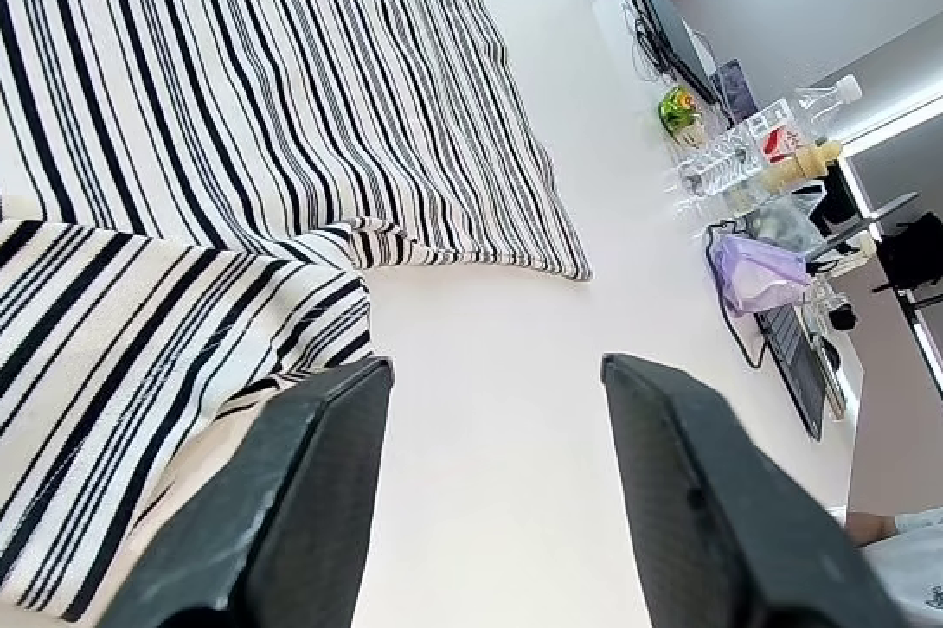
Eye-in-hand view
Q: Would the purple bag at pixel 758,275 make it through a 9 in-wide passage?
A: Yes
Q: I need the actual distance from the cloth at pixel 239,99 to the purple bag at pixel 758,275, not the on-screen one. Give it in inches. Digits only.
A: 25.0
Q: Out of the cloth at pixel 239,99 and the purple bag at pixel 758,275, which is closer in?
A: cloth
